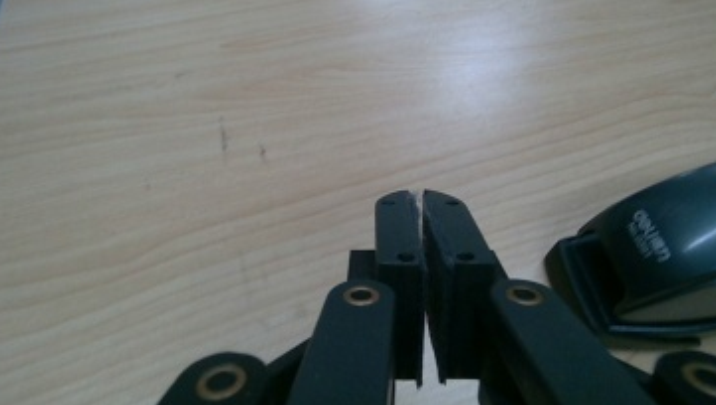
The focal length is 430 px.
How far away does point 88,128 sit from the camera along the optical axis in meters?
0.267

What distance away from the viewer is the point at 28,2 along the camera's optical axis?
360mm

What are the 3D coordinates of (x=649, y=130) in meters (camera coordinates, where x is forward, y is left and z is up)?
(0.255, -0.178, 0.044)

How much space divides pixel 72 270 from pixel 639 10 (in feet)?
1.419

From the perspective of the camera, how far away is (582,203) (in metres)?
0.223

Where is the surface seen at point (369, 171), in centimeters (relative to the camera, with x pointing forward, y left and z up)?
(24.0, -0.7, 1.7)

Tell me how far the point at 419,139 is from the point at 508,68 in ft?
0.322

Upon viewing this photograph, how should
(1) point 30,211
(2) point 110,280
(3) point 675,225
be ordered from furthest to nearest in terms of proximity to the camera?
(1) point 30,211 > (2) point 110,280 > (3) point 675,225

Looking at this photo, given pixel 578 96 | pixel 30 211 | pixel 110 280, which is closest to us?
pixel 110 280

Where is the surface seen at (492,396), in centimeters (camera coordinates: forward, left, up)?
(7.1, -2.3, -3.2)

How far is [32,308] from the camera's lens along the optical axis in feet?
0.639

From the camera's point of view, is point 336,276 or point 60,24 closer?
point 336,276

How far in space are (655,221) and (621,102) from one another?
0.157 metres

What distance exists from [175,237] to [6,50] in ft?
0.758

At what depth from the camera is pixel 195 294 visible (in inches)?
7.75

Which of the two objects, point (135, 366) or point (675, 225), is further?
point (135, 366)

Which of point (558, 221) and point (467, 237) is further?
point (558, 221)

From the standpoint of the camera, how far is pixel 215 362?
61 mm

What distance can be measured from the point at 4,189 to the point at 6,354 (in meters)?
0.100

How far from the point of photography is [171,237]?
216 millimetres

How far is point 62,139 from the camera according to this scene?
0.261m

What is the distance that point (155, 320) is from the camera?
0.622 ft

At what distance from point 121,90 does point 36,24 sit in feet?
0.407
